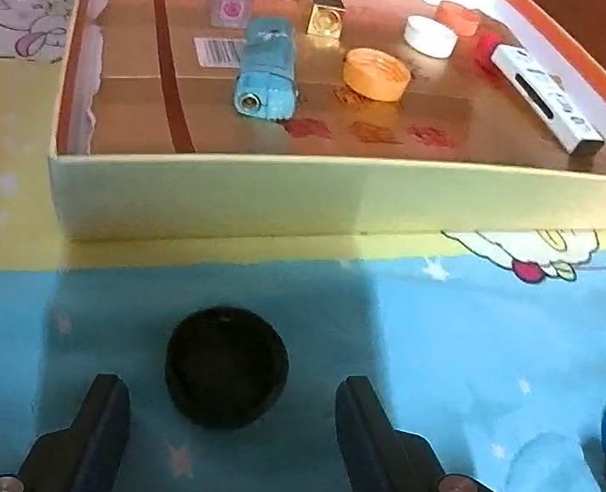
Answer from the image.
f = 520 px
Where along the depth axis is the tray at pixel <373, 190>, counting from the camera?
about 15.9 centimetres
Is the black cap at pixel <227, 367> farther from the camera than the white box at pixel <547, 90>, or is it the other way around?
the white box
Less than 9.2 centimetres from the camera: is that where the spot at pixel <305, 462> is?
no
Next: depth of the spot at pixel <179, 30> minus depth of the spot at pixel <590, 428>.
about 8.7 centimetres
